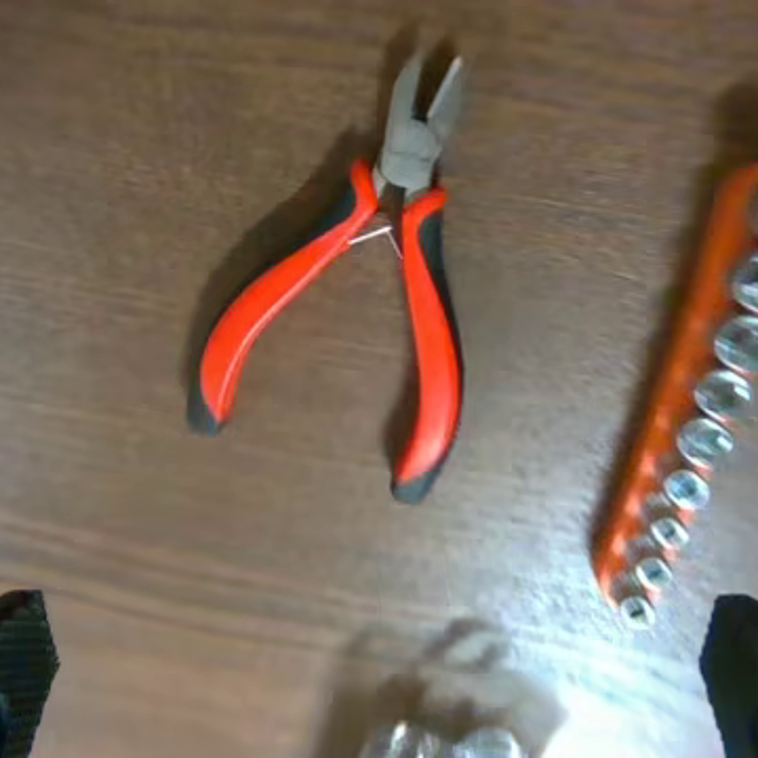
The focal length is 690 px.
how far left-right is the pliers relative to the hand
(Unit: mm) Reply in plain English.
Roughly 10 mm to the right for the pliers.
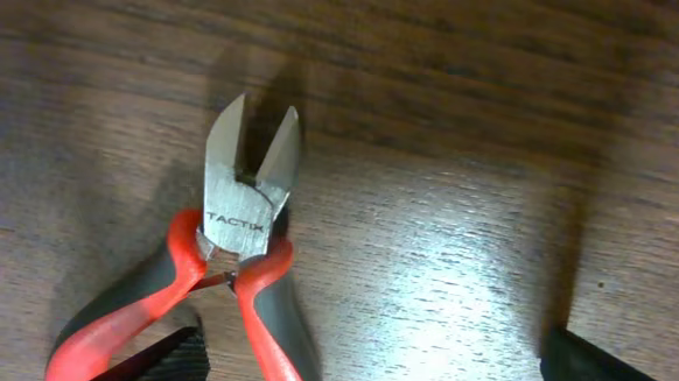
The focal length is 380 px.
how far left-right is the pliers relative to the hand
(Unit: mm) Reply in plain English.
Roughly 21 mm to the left for the pliers.
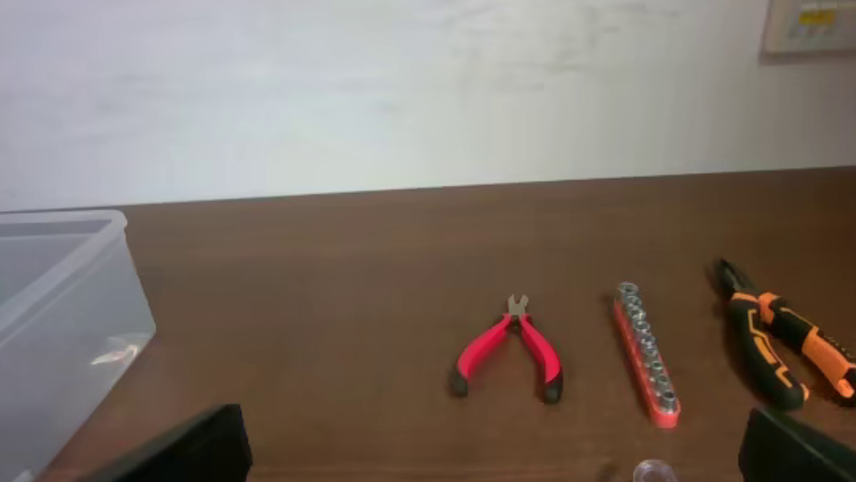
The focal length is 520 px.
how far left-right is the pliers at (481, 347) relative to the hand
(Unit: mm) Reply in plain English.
Roughly 7 mm to the left for the pliers at (481, 347).
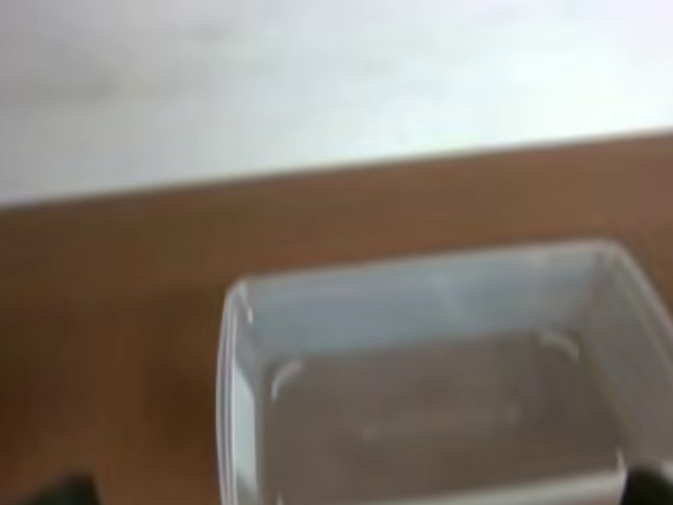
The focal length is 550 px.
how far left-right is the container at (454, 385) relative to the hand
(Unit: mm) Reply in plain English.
Roughly 77 mm to the right for the container.
